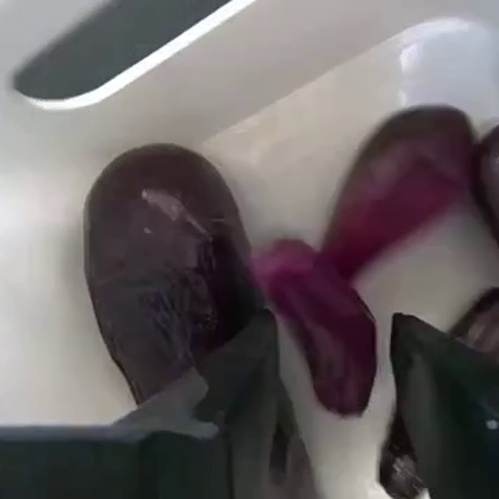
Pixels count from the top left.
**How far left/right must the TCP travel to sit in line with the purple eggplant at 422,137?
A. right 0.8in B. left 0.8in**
A

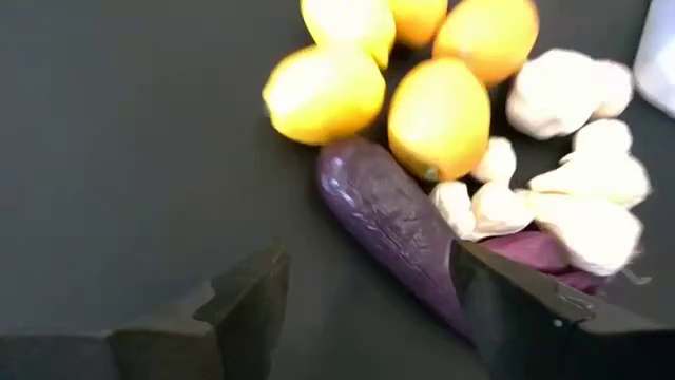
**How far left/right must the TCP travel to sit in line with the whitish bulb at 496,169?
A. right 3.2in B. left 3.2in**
A

